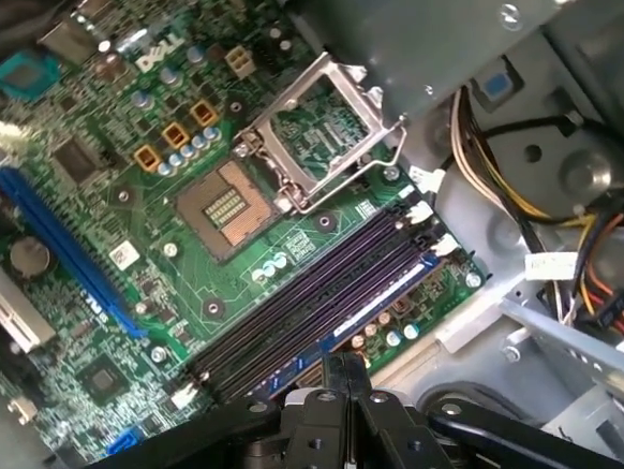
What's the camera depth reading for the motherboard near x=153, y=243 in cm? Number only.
22.3

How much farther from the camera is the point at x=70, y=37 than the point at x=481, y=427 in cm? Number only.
10.9

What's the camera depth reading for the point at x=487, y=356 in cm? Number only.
24.2

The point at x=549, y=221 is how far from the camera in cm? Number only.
21.6

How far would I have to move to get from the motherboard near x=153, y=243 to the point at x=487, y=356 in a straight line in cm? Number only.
19.7

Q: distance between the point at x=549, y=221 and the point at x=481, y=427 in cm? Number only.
15.4

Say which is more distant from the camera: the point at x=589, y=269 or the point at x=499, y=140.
point at x=499, y=140

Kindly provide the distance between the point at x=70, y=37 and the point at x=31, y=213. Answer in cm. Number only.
8.9

